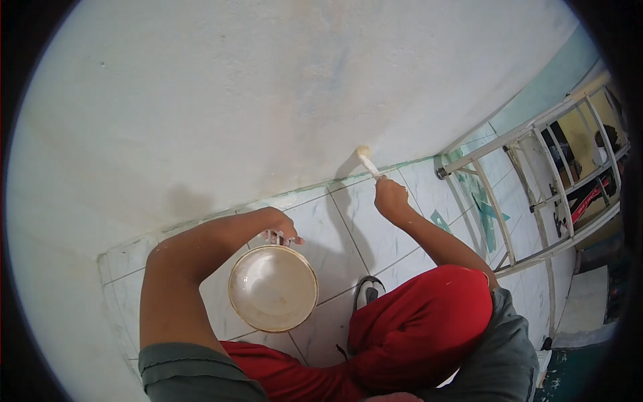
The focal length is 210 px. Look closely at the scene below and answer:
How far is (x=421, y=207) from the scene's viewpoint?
0.72 metres

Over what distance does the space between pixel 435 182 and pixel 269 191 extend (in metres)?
0.66

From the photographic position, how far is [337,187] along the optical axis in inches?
26.70

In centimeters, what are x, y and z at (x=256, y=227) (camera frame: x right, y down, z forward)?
(-11.1, 3.6, 33.5)

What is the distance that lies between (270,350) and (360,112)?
42.7cm

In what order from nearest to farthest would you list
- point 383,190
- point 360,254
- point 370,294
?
point 383,190 → point 370,294 → point 360,254

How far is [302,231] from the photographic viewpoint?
603mm

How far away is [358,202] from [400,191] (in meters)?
0.25

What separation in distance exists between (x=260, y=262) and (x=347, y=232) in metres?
0.28

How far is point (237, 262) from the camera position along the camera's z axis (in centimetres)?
36.7

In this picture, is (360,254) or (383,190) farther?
(360,254)

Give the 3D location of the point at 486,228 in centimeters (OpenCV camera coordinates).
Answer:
(80.1, 11.0, 77.0)

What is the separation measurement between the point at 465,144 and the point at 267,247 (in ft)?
3.79

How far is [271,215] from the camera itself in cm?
37.3

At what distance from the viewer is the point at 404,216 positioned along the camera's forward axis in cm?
39.3

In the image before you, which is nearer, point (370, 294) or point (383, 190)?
point (383, 190)

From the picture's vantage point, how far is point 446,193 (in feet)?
2.52

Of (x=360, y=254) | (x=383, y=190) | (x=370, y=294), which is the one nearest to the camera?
(x=383, y=190)

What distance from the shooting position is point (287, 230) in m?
0.42

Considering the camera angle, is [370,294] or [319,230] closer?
[370,294]

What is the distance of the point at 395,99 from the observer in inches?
14.17

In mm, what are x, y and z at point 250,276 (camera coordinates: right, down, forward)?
(-200, 197, 525)

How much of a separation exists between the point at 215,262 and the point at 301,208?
41.0 centimetres
